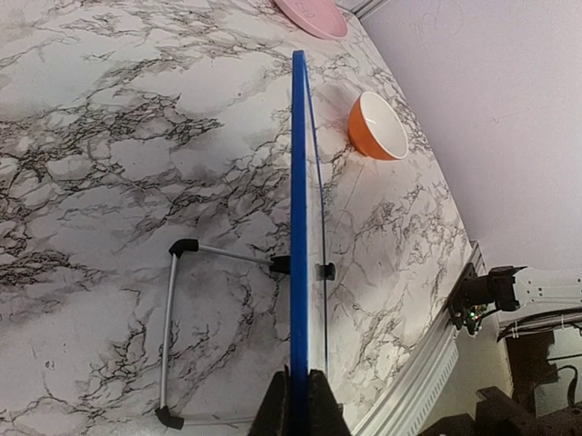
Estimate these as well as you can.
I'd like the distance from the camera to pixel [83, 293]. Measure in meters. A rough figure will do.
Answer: 0.19 metres
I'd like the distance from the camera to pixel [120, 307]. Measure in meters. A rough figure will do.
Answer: 0.20 metres
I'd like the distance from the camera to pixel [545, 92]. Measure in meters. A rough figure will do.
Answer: 0.51 metres
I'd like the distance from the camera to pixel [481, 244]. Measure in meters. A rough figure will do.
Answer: 0.73 metres
